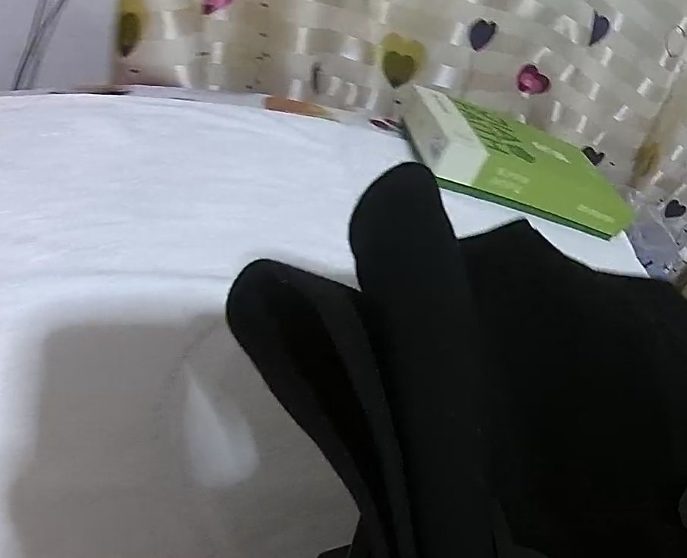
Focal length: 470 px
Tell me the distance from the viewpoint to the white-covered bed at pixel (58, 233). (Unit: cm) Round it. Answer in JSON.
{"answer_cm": 23}
